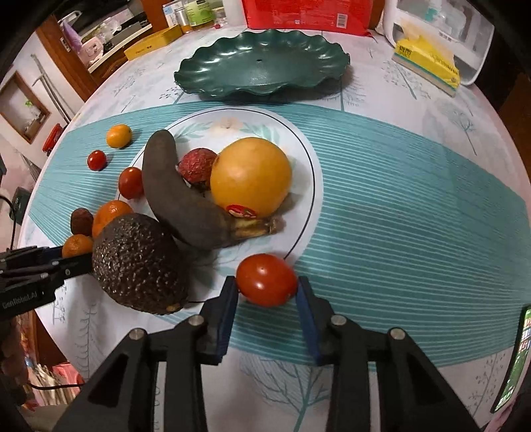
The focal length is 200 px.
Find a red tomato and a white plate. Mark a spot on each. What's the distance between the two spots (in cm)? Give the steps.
Red tomato: at (266, 280), depth ≈ 10.4 cm
White plate: at (308, 159), depth ≈ 15.9 cm
Difference in the image plane ≈ 9.1 cm
Depth difference = 15.9 - 10.4 = 5.5 cm
Total distance = √(difference in the image plane² + depth difference²) = √(9.1² + 5.5²) = 10.6 cm
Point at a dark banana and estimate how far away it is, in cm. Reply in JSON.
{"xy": [173, 192], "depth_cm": 12.6}
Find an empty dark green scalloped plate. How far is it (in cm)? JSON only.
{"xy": [262, 63], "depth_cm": 21.4}
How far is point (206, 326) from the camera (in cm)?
7.5
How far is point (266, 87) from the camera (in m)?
0.19
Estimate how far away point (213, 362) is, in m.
0.06
